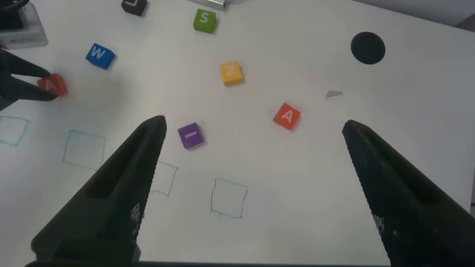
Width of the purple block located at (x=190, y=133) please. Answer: 2.9cm
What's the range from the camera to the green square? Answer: 38.2cm
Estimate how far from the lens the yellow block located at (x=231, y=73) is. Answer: 37.0cm
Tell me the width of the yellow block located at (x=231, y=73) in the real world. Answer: 3.0cm
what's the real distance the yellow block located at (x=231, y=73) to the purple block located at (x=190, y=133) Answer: 11.2cm
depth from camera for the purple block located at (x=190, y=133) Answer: 35.4cm
